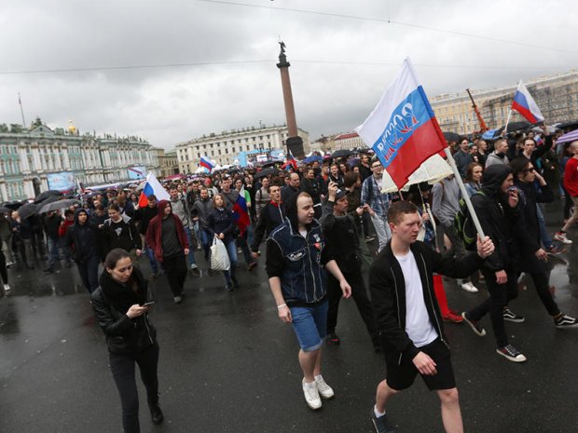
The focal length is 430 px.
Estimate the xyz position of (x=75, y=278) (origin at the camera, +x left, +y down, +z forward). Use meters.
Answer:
(5.12, 1.48, 10.47)

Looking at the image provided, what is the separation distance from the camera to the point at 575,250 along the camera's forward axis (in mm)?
7283

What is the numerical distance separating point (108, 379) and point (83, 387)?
0.86 feet

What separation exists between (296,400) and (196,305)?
358 centimetres

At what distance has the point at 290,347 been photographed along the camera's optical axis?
16.8 ft

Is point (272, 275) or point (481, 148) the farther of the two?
point (481, 148)

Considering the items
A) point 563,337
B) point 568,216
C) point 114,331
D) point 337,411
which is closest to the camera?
point 114,331

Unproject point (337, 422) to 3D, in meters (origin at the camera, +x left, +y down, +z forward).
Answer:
(-0.39, 1.67, 3.62)

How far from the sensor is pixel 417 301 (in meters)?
2.83

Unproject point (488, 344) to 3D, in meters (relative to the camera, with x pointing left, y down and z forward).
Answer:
(-2.06, 1.31, 4.54)

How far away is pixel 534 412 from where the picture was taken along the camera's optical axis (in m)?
3.39

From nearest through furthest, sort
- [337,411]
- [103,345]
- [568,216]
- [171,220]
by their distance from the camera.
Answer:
[337,411]
[103,345]
[171,220]
[568,216]

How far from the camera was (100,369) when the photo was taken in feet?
17.3

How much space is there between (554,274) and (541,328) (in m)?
1.99

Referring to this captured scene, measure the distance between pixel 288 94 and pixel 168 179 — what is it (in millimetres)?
10885

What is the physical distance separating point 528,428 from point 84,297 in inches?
315

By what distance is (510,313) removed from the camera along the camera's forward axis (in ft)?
16.7

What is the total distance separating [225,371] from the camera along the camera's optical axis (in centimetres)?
478

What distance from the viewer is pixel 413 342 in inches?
111

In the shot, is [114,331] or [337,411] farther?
[337,411]

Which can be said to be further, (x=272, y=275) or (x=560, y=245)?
(x=560, y=245)

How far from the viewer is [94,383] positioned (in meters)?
4.93

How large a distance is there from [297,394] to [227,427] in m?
0.72
